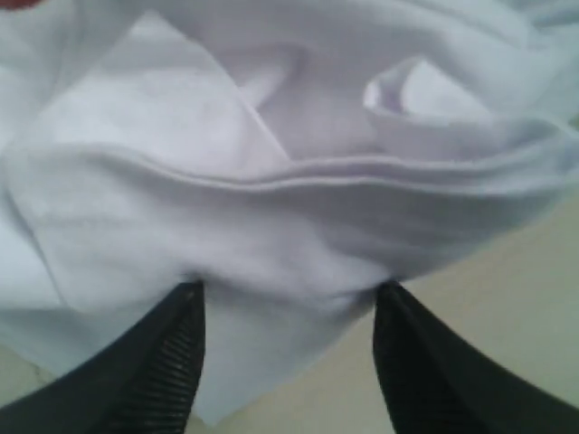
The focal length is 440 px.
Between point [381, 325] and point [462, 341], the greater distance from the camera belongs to point [381, 325].
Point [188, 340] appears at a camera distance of 0.102 m.
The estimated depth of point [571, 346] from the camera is 0.192 m.
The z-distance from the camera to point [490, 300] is 0.192 m.
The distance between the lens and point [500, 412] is 0.064 m.
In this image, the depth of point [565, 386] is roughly 0.198 m.
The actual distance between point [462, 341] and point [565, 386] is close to 0.152 m.
